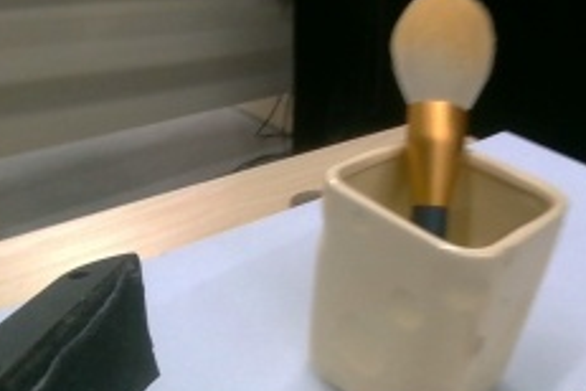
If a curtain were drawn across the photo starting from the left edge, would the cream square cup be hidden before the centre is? no
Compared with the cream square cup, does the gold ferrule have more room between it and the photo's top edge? no
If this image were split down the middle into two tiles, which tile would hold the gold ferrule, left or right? right
